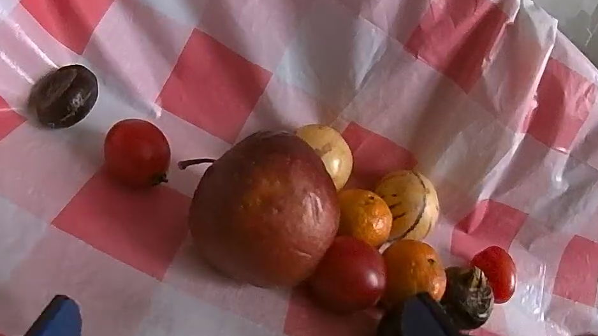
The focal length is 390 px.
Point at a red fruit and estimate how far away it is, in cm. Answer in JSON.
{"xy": [136, 150], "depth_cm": 18.5}
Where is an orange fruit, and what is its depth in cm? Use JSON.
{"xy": [366, 219], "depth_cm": 19.7}
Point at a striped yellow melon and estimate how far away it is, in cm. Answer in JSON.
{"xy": [409, 193], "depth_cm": 21.9}
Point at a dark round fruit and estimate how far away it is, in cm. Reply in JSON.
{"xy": [62, 95], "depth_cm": 19.2}
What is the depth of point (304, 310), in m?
0.178
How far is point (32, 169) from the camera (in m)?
0.178
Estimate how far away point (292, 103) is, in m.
0.239
